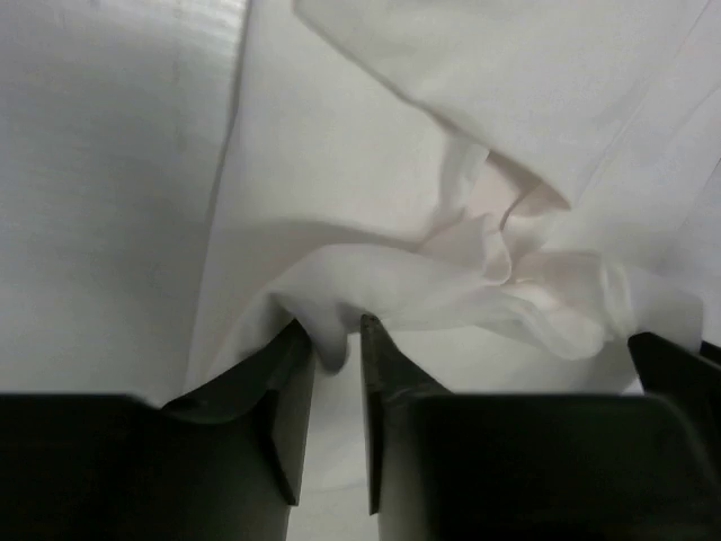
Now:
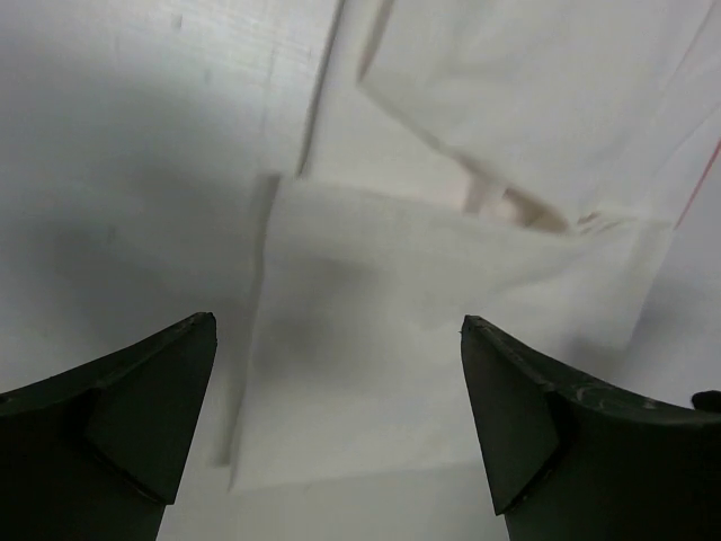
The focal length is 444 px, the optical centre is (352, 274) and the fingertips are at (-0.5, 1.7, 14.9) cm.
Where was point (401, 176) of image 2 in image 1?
[359, 134]
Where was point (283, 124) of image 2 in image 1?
[203, 66]
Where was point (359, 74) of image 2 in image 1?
[296, 2]
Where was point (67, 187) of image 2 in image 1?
out of view
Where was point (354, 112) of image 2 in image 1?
[294, 49]
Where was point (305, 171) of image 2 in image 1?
[237, 131]
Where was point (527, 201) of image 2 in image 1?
[517, 167]
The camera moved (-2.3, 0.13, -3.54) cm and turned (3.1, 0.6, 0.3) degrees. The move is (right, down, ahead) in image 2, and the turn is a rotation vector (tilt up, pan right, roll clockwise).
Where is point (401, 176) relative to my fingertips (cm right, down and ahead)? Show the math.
Same point in image 1: (359, 134)
Lens distortion: small
Corrected for the turn = (359, 134) rotated by (-3.1, -0.6, -0.3) degrees = (354, 160)
Shift in x = 354 − 401 = -47 px
Pixels from centre = 354 − 352 = 2 px
Depth = (focal length × move right − pixels from centre × move ahead) / shift = (444 × (-2.3) − 2 × (-3.54)) / (-47) = (-1021.2 − (-7.08)) / (-47) = -1014.12 / (-47) = 21.6 cm
Right of the camera = (x − centre x) × depth / focal length = (401 − 352) × 21.6 / 444 = 2.4 cm
Down from the camera = (y − centre y) × depth / focal length = (176 − 274) × 21.6 / 444 = -4.8 cm
Offset = (right, down, depth) − fingertips = (2.4, -4.8, 21.6) − (-0.5, 1.7, 14.9) = (2.9, -6.5, 6.7) cm
Is that point where the fingertips would close? no
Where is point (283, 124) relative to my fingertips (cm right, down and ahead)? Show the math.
Same point in image 1: (203, 66)
Lens distortion: small
Corrected for the turn = (203, 66) rotated by (-3.1, -0.6, -0.3) degrees = (200, 95)
Shift in x = 200 − 283 = -83 px
Pixels from centre = 200 − 352 = -152 px
Depth = (focal length × move right − pixels from centre × move ahead) / shift = (444 × (-2.3) − (-152) × (-3.54)) / (-83) = (-1021.2 − 538.08) / (-83) = -1559.28 / (-83) = 18.8 cm
Right of the camera = (x − centre x) × depth / focal length = (283 − 352) × 18.8 / 444 = -2.9 cm
Down from the camera = (y − centre y) × depth / focal length = (124 − 274) × 18.8 / 444 = -6.4 cm
Offset = (right, down, depth) − fingertips = (-2.9, -6.4, 18.8) − (-0.5, 1.7, 14.9) = (-2.4, -8.1, 3.9) cm
Is that point where the fingertips would close? no
